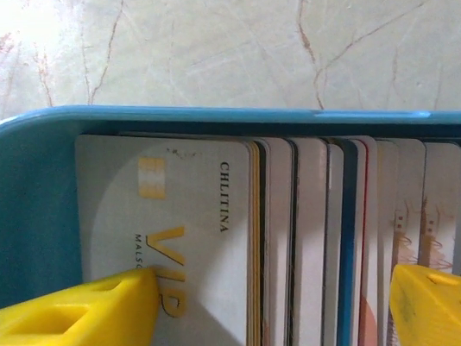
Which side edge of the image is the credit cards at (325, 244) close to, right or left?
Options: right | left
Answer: right
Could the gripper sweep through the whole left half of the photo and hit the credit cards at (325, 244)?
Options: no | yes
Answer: no
